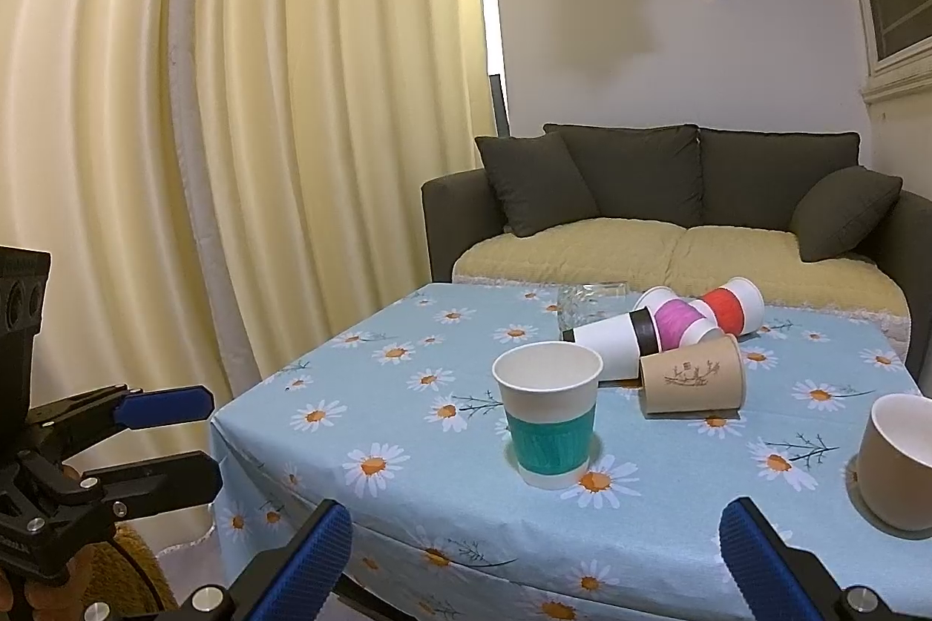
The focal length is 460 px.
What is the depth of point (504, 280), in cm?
114.1
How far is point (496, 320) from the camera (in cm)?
65.6
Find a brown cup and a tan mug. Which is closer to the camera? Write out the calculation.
Brown cup: at (700, 377), depth ≈ 37.3 cm
Tan mug: at (907, 426), depth ≈ 25.7 cm
Compare the depths: 25.7 < 37.3
Closer: tan mug
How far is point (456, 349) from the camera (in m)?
0.577
